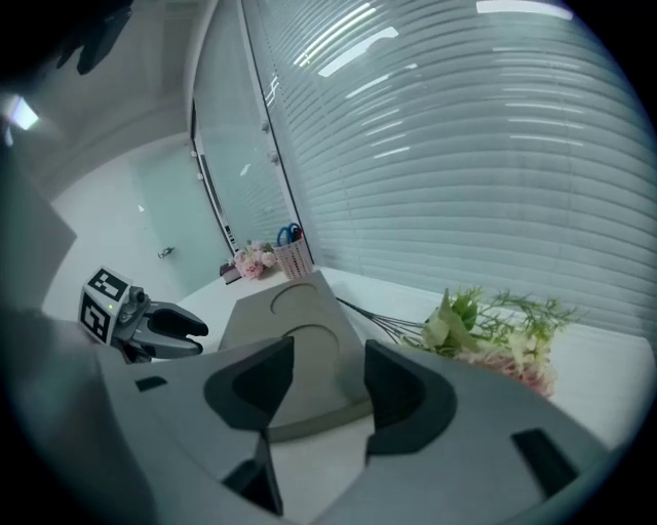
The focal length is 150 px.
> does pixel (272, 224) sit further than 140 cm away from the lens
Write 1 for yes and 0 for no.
0
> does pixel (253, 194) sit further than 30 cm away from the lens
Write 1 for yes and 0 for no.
1
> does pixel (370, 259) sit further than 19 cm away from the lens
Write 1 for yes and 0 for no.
1
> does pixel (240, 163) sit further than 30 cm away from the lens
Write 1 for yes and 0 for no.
1
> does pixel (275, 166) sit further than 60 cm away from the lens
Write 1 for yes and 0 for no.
0
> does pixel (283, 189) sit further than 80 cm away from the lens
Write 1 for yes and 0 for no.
0
